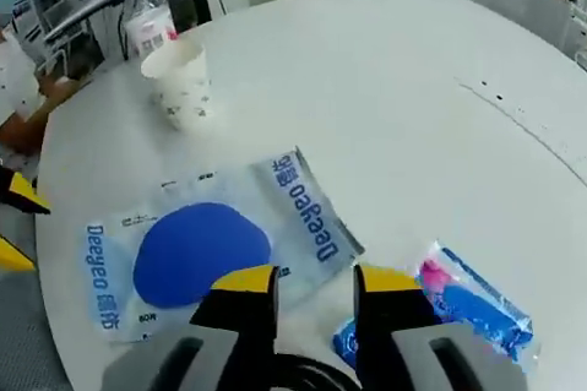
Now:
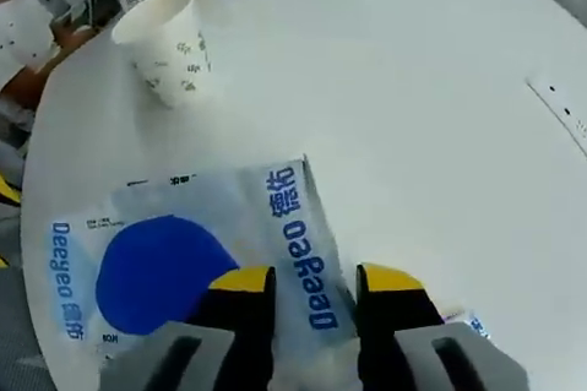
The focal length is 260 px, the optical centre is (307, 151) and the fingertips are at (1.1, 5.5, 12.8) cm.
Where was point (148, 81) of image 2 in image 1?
[170, 108]
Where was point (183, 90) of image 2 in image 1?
[197, 115]
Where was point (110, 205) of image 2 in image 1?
[144, 204]
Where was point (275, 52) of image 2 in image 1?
[261, 85]
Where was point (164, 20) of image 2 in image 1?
[189, 58]
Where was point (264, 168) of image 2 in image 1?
[268, 160]
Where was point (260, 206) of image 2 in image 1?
[269, 183]
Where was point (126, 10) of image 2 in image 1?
[144, 55]
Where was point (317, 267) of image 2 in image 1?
[317, 210]
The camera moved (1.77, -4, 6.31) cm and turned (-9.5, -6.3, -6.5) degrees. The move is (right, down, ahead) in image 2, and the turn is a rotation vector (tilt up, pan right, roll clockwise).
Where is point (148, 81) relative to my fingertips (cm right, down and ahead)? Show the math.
In image 1: (170, 108)
Lens distortion: too large to triangulate
Depth ~ 15.9 cm
Right of the camera ~ -11.6 cm
Down from the camera ~ -5.1 cm
From the fingertips = (right, down, depth) - fingertips = (-11.6, -5.1, 15.9) - (1.1, 5.5, 12.8) = (-12.7, -10.6, 3.1) cm
Is that point where the fingertips would close? no
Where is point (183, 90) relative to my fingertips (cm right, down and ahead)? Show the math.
In image 1: (197, 115)
Lens distortion: large, but it mostly cancels out here
Without the rotation = (197, 115) rotated by (9.5, 6.3, 6.5) degrees = (233, 61)
Shift in x = 233 - 183 = 50 px
Pixels from centre = 233 - 307 = -74 px
Depth = (focal length * move right - pixels from centre * move ahead) / shift = (260 * 1.77 - (-74) * 6.31) / 50 = (460.2 - (-466.94)) / 50 = 927.14 / 50 = 18.5 cm
Right of the camera ~ -9.9 cm
Down from the camera ~ -4.8 cm
From the fingertips = (right, down, depth) - fingertips = (-9.9, -4.8, 18.5) - (1.1, 5.5, 12.8) = (-11.0, -10.3, 5.7) cm
Is that point where the fingertips would close? no
